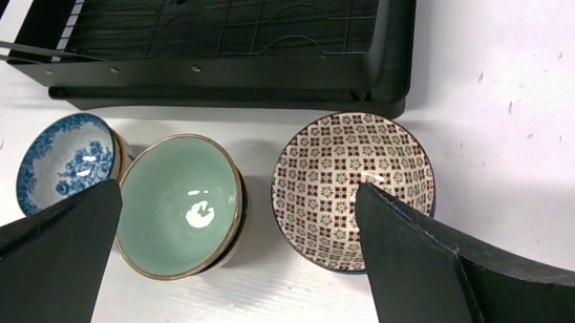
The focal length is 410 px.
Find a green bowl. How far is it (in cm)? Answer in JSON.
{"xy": [182, 206], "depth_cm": 38.3}
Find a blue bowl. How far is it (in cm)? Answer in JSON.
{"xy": [68, 160], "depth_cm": 46.1}
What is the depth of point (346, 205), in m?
0.343
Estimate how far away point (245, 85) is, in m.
0.377
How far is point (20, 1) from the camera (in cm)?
70.0
